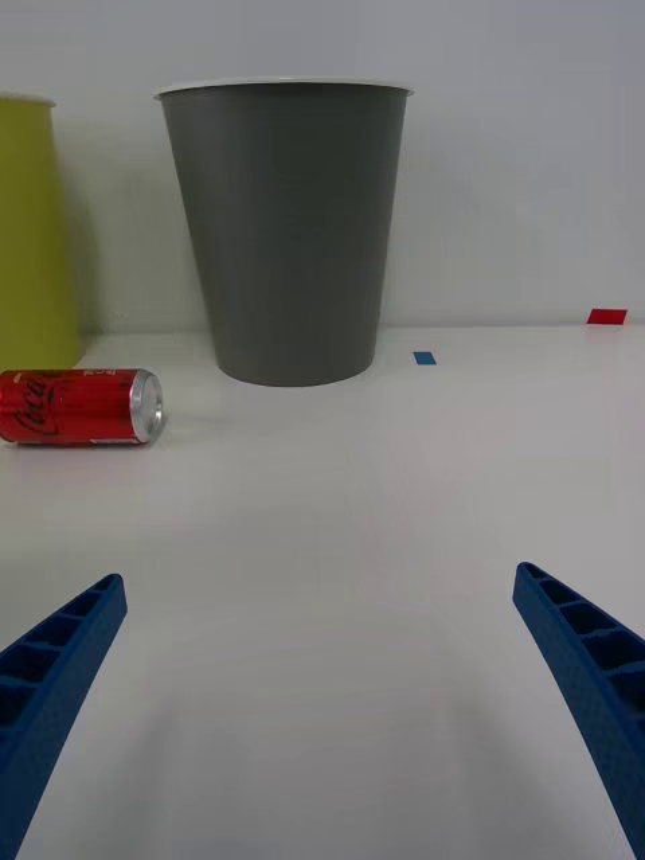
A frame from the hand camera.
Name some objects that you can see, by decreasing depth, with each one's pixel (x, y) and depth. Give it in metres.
- yellow bucket: [38, 320], 0.468 m
- dark gray bucket: [288, 186], 0.382 m
- red soda can: [78, 406], 0.352 m

